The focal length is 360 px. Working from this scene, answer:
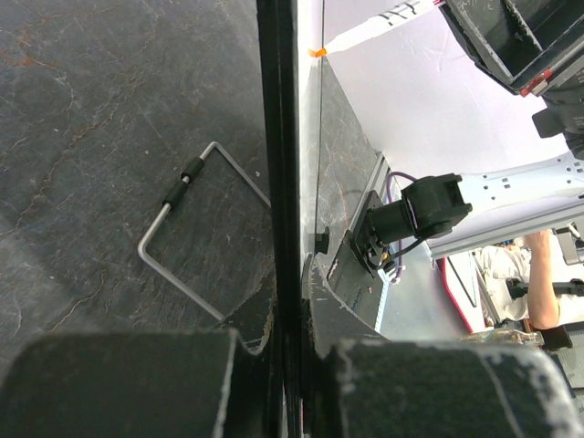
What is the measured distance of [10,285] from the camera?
0.174m

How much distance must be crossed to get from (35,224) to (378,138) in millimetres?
740

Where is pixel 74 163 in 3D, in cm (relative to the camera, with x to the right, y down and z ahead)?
(-13.9, -3.5, 22.1)

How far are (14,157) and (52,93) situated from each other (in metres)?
0.055

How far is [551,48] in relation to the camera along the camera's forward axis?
21.8cm

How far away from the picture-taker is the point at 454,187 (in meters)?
0.513

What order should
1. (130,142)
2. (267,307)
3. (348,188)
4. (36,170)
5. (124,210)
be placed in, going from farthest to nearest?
(348,188) → (130,142) → (124,210) → (36,170) → (267,307)

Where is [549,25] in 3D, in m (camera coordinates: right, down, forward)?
(0.155, -0.120, 0.217)

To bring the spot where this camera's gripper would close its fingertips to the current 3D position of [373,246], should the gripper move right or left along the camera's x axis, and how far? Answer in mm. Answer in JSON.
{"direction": "right", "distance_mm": 122}

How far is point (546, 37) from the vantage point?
0.219m

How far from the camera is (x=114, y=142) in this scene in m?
0.250

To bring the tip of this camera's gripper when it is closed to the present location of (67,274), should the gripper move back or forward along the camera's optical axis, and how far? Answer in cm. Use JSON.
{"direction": "forward", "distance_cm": 4.7}

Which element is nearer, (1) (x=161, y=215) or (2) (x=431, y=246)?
(1) (x=161, y=215)

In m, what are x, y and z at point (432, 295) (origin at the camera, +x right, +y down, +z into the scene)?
(0.302, 0.168, 0.797)

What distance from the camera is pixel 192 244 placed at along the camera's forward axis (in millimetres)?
278

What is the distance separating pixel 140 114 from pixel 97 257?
0.403 feet

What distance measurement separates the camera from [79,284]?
200 mm

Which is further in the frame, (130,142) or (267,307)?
(130,142)

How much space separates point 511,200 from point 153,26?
0.498 meters

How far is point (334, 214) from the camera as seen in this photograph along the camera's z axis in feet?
1.699

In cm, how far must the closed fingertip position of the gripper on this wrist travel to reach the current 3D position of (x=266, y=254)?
20.8

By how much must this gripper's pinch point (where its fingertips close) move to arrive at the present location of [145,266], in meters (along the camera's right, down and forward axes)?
(-0.099, 0.012, 0.089)

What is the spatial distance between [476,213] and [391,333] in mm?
217

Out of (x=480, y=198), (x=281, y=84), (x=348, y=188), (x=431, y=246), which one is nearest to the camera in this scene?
(x=281, y=84)

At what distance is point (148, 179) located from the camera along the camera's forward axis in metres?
0.264

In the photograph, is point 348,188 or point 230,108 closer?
point 230,108

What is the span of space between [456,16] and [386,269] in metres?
0.452
